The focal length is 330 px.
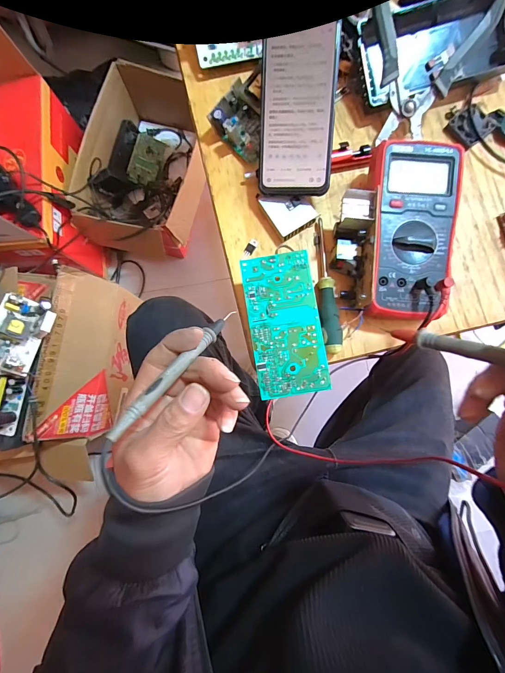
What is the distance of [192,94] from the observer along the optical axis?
419mm

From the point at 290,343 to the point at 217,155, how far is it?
251mm

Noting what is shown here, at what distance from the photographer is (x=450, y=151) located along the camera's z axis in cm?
34.0

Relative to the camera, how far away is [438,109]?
40.4 cm

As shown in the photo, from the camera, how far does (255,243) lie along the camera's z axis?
1.283ft

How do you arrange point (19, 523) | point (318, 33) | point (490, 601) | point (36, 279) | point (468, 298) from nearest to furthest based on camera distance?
1. point (490, 601)
2. point (318, 33)
3. point (468, 298)
4. point (36, 279)
5. point (19, 523)

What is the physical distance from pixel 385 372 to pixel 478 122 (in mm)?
389

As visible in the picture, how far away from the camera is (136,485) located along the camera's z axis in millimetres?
220

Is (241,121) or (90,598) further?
(241,121)

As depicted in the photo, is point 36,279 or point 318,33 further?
point 36,279

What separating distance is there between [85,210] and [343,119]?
67.2cm

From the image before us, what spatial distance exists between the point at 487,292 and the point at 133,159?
91.9cm

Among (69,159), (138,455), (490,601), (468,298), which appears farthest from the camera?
(69,159)

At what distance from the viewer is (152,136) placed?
0.957 metres

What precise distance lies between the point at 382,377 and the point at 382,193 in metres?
0.367

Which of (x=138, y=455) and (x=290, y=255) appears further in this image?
(x=290, y=255)

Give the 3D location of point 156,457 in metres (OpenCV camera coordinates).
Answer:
(-0.064, 0.081, 0.217)

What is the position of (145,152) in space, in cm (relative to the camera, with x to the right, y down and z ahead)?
(-28.8, -49.5, 91.7)

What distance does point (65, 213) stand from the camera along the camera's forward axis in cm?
76.9

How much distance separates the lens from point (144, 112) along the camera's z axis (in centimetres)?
97.1

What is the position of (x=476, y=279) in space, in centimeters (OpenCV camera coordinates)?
(26.0, -6.5, 38.1)

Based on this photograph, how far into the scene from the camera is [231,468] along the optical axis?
17.17 inches

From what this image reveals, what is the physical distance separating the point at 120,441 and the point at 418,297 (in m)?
0.313
